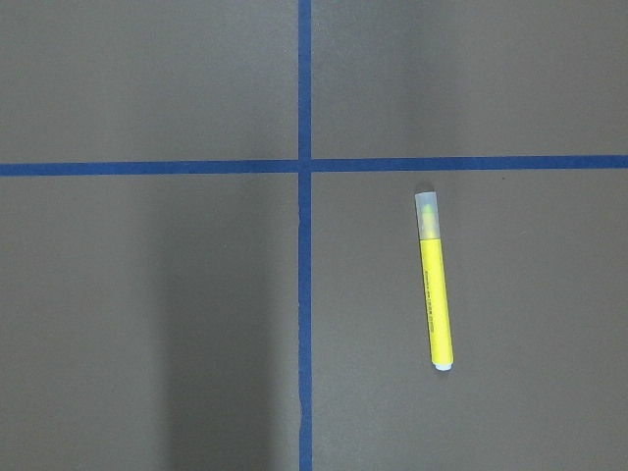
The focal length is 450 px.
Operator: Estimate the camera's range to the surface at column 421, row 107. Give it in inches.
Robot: 13.9
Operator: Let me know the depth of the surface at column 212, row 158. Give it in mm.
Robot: 359
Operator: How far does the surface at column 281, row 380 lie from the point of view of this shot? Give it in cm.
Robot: 35.6
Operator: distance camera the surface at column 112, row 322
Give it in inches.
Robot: 14.3
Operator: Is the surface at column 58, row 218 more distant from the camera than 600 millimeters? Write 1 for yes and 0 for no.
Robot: 0
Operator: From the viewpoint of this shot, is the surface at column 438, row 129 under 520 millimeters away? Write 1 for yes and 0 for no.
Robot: 1
